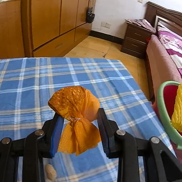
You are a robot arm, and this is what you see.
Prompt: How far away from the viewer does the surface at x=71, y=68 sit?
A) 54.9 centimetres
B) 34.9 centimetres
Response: B)

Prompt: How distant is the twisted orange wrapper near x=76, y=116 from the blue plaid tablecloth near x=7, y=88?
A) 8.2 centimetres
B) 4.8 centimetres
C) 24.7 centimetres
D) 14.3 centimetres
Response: C)

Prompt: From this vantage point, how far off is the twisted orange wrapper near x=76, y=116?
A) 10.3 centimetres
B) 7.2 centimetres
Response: A)

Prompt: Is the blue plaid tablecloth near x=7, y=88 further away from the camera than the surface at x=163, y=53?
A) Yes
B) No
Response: B)

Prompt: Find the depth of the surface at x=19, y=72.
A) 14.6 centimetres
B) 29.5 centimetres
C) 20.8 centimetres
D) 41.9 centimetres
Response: B)

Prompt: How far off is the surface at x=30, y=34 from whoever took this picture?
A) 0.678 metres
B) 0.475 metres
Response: A)

